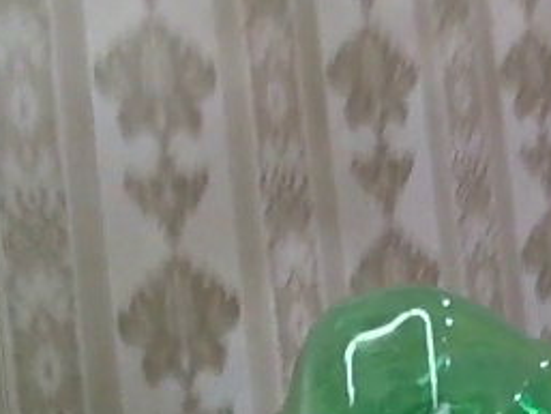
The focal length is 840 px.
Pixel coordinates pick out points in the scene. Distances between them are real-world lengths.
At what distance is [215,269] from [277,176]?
6.7 centimetres

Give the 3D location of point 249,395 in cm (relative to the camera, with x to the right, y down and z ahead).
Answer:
(-1.3, 10.9, 50.2)

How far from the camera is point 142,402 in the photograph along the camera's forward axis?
0.479 metres

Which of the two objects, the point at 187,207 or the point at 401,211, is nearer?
the point at 187,207

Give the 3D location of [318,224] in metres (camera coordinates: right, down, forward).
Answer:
(0.028, 0.010, 0.525)

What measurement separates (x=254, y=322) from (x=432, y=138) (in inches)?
6.82

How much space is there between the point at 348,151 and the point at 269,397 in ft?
0.519

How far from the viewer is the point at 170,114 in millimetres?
493

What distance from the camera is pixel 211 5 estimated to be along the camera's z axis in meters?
0.506

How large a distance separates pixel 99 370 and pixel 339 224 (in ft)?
0.533

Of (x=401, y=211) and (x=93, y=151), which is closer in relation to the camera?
(x=93, y=151)

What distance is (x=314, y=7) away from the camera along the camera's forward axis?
532 millimetres

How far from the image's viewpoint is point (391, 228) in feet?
1.789

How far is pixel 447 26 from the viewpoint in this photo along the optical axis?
0.572m

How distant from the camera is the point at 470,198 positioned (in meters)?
0.572

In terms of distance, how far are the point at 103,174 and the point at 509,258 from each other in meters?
0.282

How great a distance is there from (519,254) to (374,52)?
0.589 ft

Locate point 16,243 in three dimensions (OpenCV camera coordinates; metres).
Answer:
(-0.129, 0.018, 0.459)

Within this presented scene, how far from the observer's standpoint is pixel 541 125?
1.973 ft

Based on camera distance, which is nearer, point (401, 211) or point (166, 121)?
point (166, 121)

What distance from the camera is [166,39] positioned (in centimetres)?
49.4
